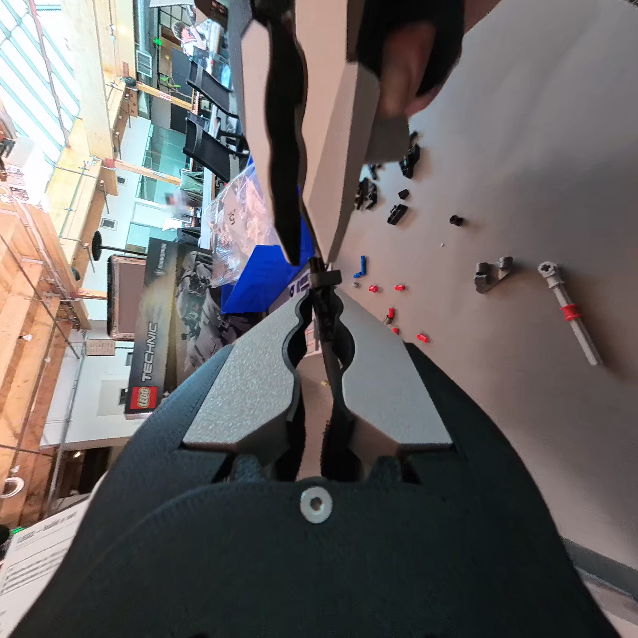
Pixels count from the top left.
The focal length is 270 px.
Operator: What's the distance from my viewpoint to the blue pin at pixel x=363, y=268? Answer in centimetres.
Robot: About 32.5 cm
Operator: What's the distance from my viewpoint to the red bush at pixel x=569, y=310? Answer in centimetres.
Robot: About 15.0 cm
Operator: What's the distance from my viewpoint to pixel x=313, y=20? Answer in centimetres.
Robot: About 8.8 cm
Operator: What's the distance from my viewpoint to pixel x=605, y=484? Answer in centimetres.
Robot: About 13.8 cm
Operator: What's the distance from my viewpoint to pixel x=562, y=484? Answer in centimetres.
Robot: About 15.2 cm
